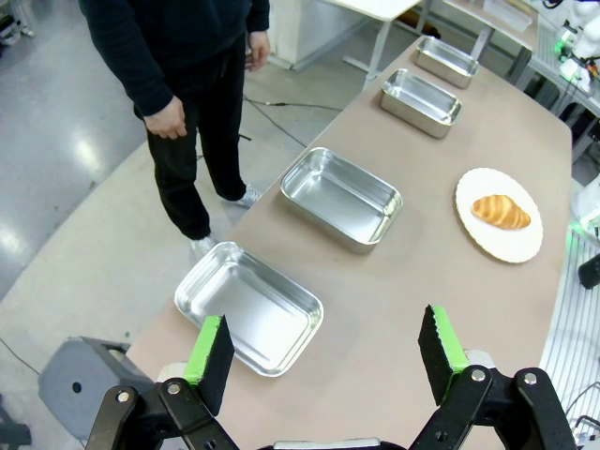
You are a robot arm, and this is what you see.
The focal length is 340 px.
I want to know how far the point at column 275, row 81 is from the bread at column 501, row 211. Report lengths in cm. 185.6
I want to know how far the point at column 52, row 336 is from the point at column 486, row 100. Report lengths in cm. 192.5
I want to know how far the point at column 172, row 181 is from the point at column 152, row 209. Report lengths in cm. 57.9
